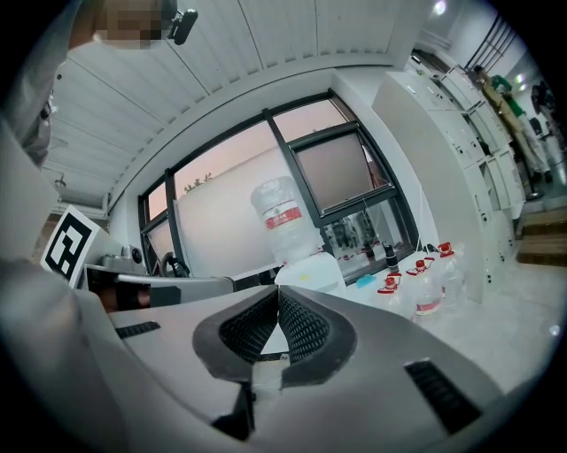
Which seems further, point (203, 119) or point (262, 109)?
point (262, 109)

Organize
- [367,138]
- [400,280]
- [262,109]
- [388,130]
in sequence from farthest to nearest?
[262,109] → [367,138] → [388,130] → [400,280]

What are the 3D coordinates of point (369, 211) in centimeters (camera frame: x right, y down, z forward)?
(100.5, -14.8, 136.5)

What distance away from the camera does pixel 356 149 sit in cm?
128.6

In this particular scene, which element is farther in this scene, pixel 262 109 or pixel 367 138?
pixel 262 109

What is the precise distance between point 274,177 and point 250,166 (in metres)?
0.326

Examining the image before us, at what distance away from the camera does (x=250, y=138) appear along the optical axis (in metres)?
1.495

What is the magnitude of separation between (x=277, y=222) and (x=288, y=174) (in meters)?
0.867

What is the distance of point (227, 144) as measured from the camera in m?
1.546

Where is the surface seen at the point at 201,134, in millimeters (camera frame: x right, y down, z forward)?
(-1057, -1189, 1413)

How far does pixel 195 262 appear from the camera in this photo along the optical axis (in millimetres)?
1489

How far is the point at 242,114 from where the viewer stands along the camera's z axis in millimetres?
1388

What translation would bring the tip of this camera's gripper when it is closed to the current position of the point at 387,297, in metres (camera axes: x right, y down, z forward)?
(0.655, 0.400, 0.526)

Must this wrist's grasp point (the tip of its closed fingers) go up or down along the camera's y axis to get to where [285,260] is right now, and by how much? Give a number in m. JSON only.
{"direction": "down", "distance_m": 0.134}

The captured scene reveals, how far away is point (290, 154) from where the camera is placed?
1304mm

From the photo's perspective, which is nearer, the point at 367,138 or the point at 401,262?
the point at 401,262

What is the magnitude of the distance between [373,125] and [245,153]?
57.37 inches

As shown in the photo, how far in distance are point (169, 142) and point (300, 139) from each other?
1.696 m

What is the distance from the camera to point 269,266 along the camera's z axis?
1.314 m

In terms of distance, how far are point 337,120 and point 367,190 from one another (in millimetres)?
961

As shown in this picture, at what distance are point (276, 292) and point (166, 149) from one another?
90.22 inches

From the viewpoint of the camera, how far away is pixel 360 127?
120.4cm

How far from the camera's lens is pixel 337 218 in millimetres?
1191

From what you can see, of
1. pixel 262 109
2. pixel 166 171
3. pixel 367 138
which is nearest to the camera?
pixel 367 138

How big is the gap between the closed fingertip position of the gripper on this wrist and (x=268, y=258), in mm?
1269

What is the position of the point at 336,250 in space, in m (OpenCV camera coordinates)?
(0.603, 0.299, 1.408)

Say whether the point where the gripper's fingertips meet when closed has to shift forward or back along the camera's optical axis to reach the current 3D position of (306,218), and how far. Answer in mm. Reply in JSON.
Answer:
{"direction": "forward", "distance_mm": 564}
